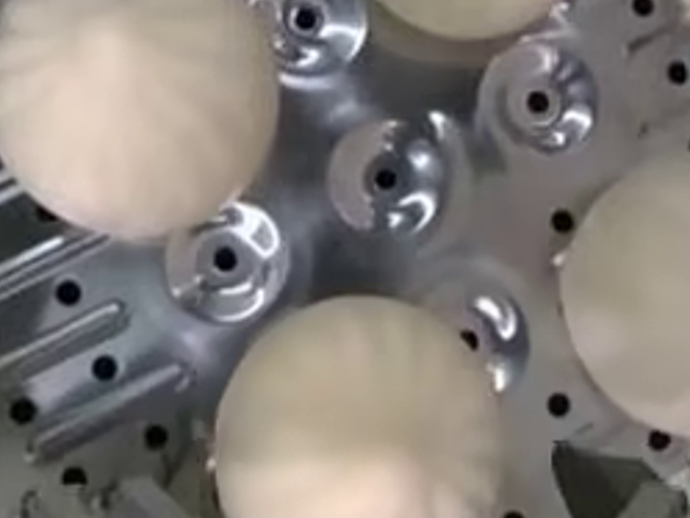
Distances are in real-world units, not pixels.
measured distance the spot at pixel (x=386, y=18) to the spot at pixel (x=660, y=117)	8.6 centimeters
the spot at pixel (x=378, y=164) vs the spot at pixel (x=345, y=414) closest	the spot at pixel (x=345, y=414)
distance between the spot at pixel (x=20, y=81) and the spot at pixel (x=613, y=303)	16.0 centimeters
depth of the spot at pixel (x=660, y=117)	27.0 centimeters
lens-to-spot at pixel (x=42, y=275) distance	24.8 centimeters
nearer of the spot at pixel (x=20, y=81) and the spot at pixel (x=386, y=18)	the spot at pixel (x=20, y=81)
depth reading for the spot at pixel (x=613, y=303)	24.4 centimeters
the spot at pixel (x=345, y=414) to the spot at pixel (x=378, y=164) straight line	7.8 centimeters
